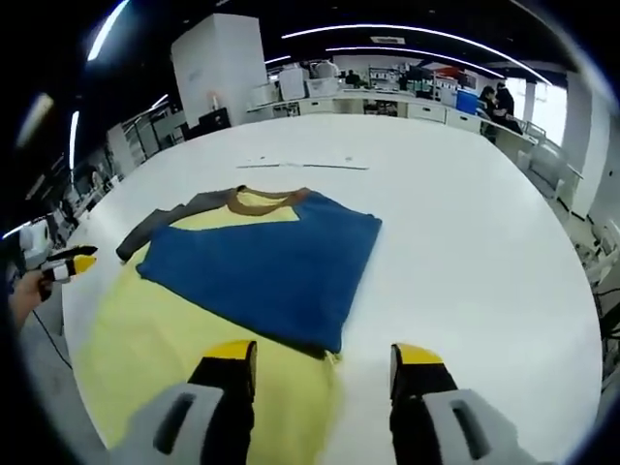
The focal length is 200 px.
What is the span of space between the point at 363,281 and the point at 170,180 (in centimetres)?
62.0

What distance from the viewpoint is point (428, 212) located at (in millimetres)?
232

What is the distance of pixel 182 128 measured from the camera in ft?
6.97

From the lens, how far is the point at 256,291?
0.17 m

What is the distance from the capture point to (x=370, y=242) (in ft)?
0.65

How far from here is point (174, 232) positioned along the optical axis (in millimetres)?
255

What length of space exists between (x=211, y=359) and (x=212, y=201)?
0.30m

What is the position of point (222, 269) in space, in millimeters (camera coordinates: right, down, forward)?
(-101, 22, 196)

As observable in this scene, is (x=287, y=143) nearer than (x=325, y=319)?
No

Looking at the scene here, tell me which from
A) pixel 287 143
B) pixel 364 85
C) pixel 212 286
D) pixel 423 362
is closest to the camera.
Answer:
pixel 423 362

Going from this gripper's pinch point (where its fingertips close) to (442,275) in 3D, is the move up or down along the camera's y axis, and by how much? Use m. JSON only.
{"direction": "up", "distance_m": 0.030}

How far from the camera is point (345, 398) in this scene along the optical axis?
11.1cm

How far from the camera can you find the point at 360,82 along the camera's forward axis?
362.2 centimetres

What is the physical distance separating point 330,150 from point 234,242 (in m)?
0.30

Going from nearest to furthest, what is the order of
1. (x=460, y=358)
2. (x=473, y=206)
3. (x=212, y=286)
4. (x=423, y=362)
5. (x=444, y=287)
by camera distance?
1. (x=423, y=362)
2. (x=460, y=358)
3. (x=444, y=287)
4. (x=212, y=286)
5. (x=473, y=206)

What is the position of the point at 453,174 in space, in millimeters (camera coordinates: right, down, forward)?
(247, -136, 300)

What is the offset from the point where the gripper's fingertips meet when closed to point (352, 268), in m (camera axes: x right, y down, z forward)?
(0.017, -0.038, 0.048)

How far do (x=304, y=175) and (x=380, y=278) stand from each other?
230mm

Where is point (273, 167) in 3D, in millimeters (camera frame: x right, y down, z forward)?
(-92, -164, 381)

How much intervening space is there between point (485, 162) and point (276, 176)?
49.8 cm

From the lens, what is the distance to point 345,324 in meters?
0.15

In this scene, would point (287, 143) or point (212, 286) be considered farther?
point (287, 143)

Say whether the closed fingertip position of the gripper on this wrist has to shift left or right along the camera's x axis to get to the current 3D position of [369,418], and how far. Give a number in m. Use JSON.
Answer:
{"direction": "right", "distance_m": 0.022}

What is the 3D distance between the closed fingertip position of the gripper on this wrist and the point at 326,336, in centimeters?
1.2

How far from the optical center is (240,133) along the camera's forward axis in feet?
2.40

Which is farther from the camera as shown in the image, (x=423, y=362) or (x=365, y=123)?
(x=365, y=123)

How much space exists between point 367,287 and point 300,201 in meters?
0.15
